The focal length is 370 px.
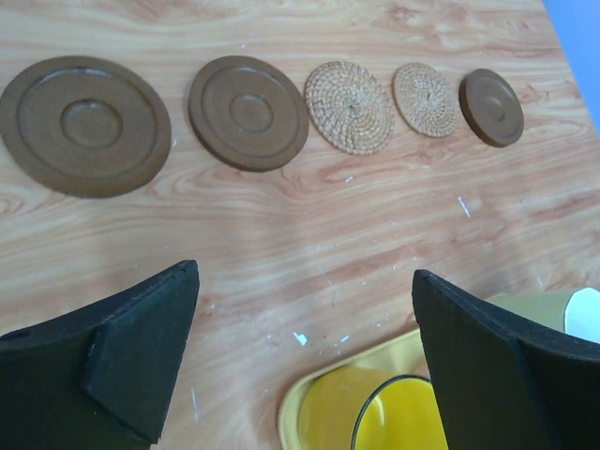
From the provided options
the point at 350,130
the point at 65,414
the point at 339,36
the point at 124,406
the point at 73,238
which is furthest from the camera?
the point at 339,36

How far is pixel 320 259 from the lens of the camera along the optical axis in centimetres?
32.8

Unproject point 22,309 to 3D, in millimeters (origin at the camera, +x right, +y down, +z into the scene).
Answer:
(-179, 52, 229)

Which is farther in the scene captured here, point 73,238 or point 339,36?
point 339,36

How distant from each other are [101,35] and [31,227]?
0.540ft

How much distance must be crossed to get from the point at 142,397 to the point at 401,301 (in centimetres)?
29.0

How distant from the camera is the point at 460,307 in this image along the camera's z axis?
0.10 meters

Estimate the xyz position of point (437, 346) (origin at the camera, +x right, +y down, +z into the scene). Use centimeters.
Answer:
(4.3, 3.8, 11.9)

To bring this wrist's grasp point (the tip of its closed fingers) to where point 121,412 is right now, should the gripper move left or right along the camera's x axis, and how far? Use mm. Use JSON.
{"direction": "left", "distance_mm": 45}

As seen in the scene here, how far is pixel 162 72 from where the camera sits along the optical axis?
1.007 feet

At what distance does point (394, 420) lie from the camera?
11.47 inches

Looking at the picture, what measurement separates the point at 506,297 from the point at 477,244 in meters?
0.08

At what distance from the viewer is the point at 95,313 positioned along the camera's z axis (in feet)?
0.29

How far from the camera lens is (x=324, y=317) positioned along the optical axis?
317 millimetres

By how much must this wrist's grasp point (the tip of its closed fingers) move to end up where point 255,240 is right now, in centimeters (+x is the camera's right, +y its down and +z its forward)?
(-4.1, -0.8, 15.7)

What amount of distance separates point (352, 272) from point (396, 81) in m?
0.23

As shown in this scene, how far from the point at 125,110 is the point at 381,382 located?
0.27 metres

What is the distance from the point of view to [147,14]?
31.3 centimetres

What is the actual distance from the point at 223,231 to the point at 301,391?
0.14 metres

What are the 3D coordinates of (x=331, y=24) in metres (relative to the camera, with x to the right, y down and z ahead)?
(0.028, -0.226, 0.404)

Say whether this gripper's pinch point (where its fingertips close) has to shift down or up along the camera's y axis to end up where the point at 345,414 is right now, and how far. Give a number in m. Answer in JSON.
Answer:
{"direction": "down", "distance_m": 0.097}

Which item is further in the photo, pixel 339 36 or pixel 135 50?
pixel 339 36

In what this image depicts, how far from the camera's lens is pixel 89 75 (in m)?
0.27

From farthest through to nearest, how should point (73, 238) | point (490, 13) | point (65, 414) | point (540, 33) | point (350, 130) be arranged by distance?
point (540, 33) → point (490, 13) → point (350, 130) → point (73, 238) → point (65, 414)

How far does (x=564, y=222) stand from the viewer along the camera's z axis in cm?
50.5

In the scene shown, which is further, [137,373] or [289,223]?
[289,223]

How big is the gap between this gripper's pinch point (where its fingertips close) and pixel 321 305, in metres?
0.18
